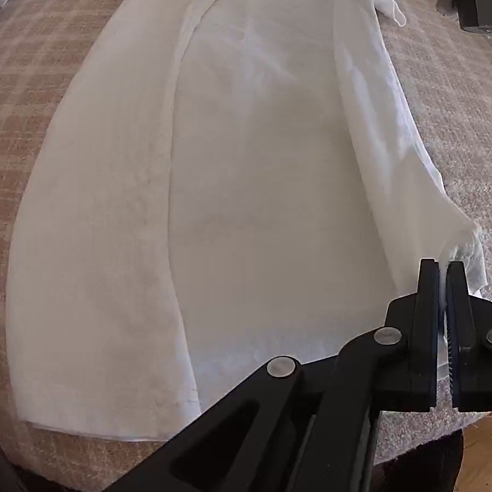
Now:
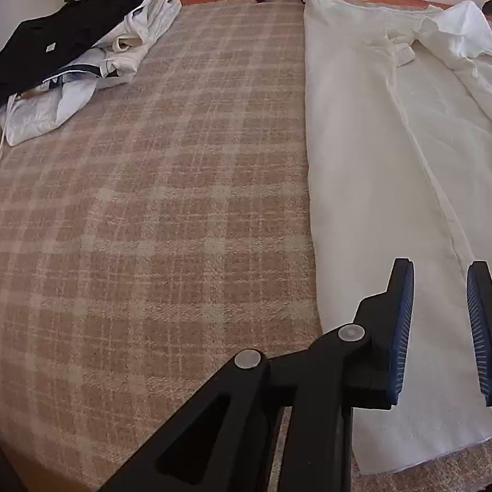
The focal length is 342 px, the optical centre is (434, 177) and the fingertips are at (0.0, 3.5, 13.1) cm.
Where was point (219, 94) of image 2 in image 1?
[51, 18]
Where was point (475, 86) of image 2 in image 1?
[303, 20]
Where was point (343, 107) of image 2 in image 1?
[131, 31]
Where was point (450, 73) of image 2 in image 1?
[279, 6]
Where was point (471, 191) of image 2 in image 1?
[209, 124]
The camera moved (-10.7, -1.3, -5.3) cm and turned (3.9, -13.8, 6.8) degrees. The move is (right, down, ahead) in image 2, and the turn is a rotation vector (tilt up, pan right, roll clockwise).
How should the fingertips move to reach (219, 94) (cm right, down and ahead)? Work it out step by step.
In image 1: (51, 18)
Lens distortion: too large to triangulate
Estimated depth: about 24.5 cm
Right of the camera: about -18.4 cm
Down from the camera: about -7.1 cm
Offset = (right, down, depth) - fingertips = (-18.4, -7.1, 24.5) - (0.0, 3.5, 13.1) = (-18.4, -10.6, 11.4) cm
Between the fingers? no
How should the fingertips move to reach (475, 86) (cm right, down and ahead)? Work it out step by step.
In image 1: (303, 20)
Lens distortion: too large to triangulate
Estimated depth: about 33.3 cm
Right of the camera: about 4.2 cm
Down from the camera: about -9.1 cm
Offset = (right, down, depth) - fingertips = (4.2, -9.1, 33.3) - (0.0, 3.5, 13.1) = (4.2, -12.6, 20.2) cm
Between the fingers? no
